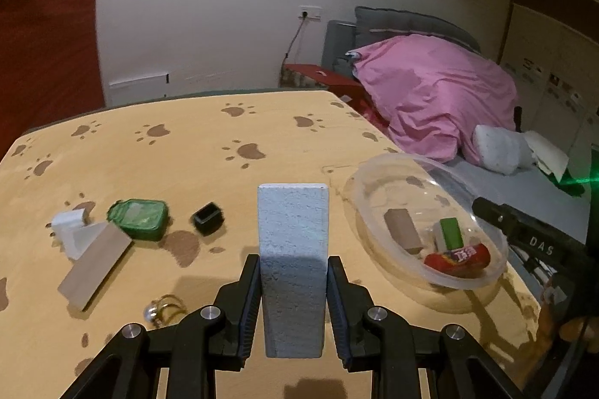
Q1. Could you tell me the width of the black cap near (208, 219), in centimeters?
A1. 3.2 cm

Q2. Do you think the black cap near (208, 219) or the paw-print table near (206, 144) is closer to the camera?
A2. the black cap

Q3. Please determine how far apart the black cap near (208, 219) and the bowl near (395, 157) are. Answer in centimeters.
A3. 26.6 cm

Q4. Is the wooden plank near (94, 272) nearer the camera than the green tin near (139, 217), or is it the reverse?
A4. the wooden plank

